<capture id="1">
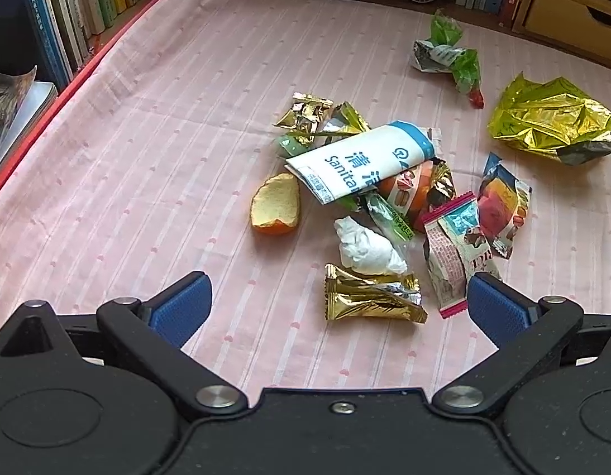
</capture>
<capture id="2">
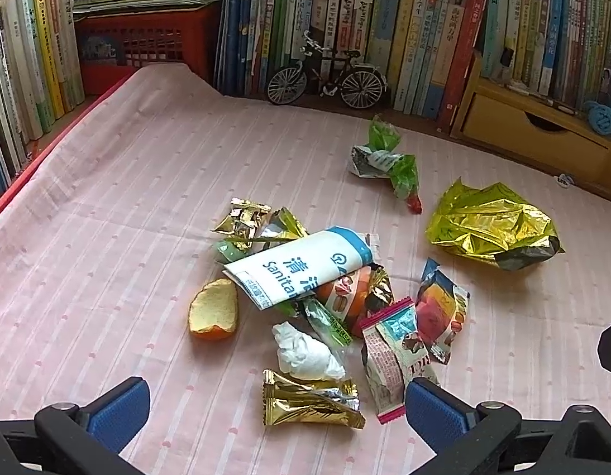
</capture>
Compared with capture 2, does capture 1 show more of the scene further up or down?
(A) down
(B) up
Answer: (A) down
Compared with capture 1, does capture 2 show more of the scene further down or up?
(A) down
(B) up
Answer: (B) up
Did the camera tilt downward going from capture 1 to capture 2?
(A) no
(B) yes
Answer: (A) no
